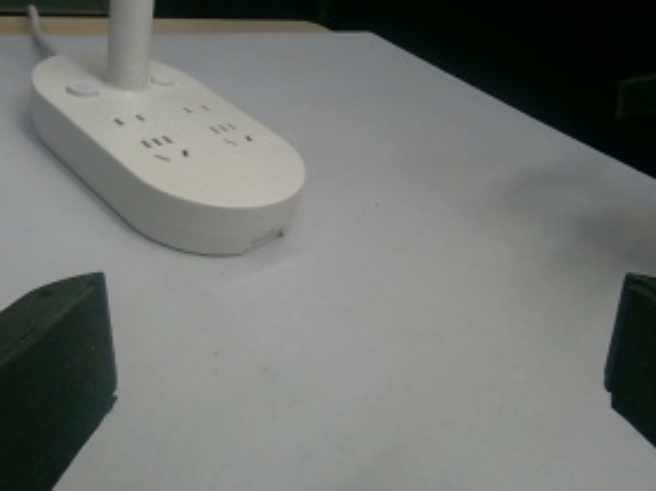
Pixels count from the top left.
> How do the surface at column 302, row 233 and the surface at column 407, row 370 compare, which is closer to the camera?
surface at column 407, row 370
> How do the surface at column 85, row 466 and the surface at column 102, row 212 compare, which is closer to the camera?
surface at column 85, row 466
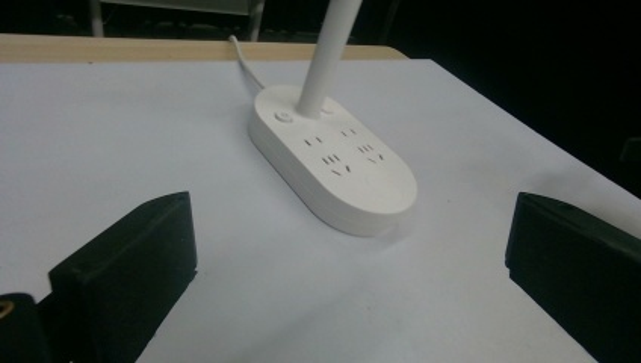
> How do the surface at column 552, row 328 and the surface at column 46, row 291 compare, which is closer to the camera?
surface at column 46, row 291
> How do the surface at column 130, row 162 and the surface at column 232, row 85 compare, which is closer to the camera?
surface at column 130, row 162
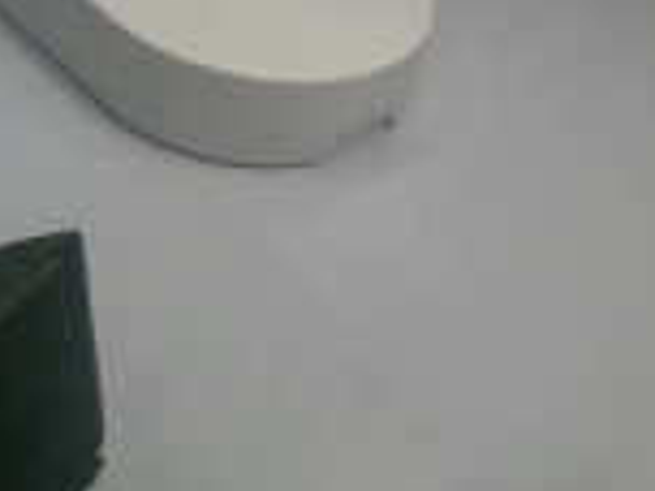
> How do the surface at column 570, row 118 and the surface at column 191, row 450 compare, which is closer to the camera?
surface at column 191, row 450
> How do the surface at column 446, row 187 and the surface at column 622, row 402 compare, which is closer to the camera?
surface at column 622, row 402
